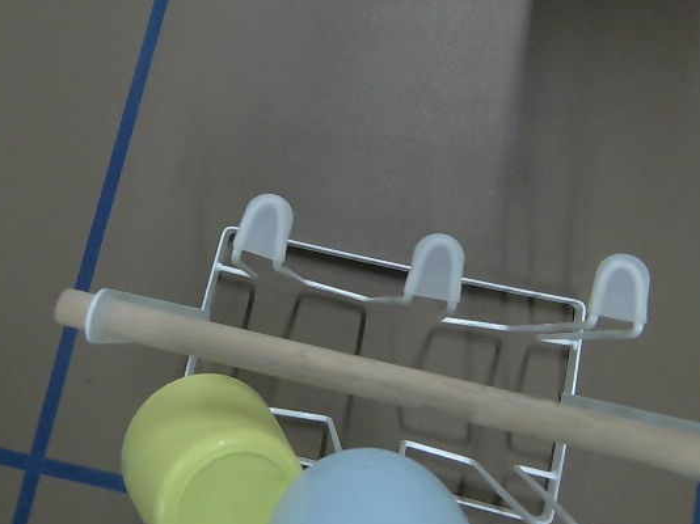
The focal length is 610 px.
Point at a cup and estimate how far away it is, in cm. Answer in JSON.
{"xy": [366, 506], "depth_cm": 14.6}
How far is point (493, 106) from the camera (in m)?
0.403
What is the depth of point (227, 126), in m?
0.409
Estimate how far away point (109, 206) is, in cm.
40.3
